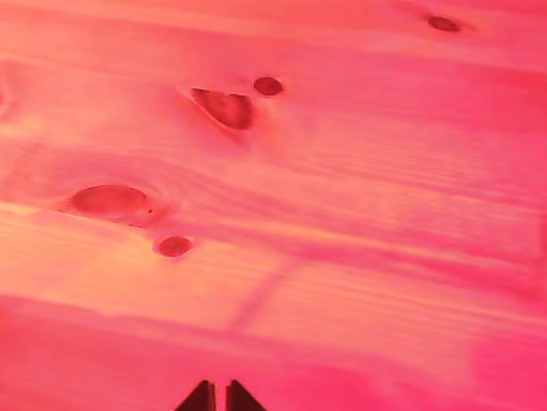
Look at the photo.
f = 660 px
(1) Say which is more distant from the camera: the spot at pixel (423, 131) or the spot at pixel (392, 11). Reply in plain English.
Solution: The farther one is the spot at pixel (392, 11).
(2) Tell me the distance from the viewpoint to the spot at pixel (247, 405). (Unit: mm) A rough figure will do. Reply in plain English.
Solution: The camera is 115 mm from the spot at pixel (247, 405).
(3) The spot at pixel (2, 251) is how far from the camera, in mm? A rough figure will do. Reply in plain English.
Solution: About 282 mm from the camera.
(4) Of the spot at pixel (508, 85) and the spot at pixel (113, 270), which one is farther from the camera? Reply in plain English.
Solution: That would be the spot at pixel (508, 85).
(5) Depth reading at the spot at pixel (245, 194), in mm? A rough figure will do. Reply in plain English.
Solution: Close to 306 mm.
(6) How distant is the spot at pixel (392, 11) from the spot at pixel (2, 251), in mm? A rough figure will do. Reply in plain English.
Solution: Straight line: 252 mm.
